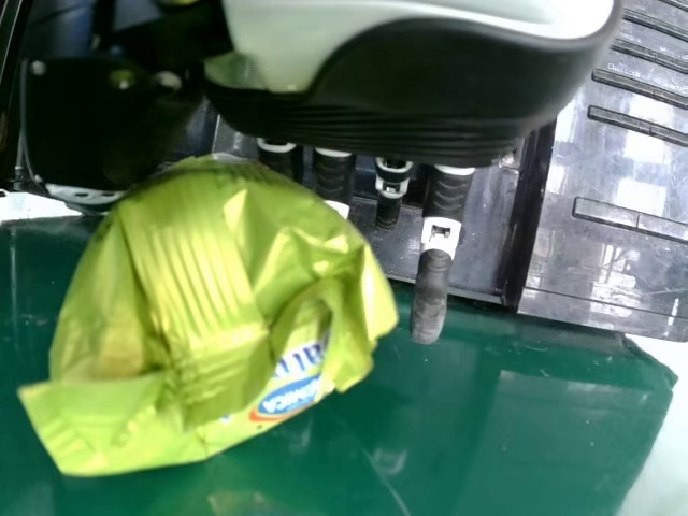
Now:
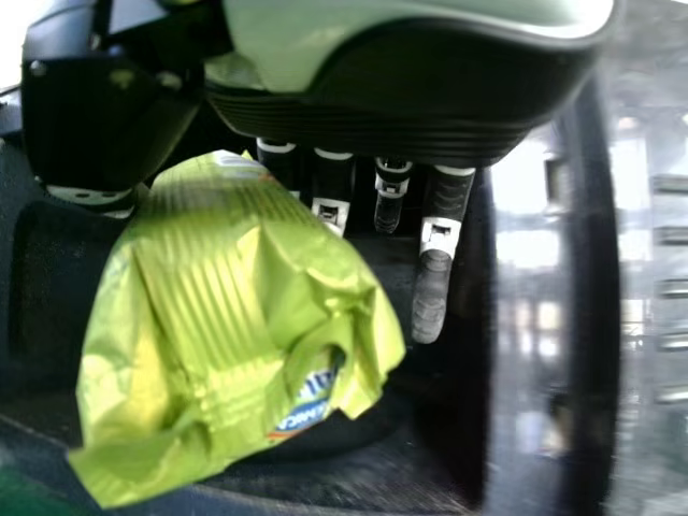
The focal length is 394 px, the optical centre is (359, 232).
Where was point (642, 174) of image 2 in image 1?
out of view
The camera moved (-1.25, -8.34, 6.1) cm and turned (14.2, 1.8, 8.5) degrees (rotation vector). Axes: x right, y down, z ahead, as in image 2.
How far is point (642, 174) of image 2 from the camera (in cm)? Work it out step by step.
Same point in image 1: out of view, so can't triangulate
Depth by eye: about 11.4 cm
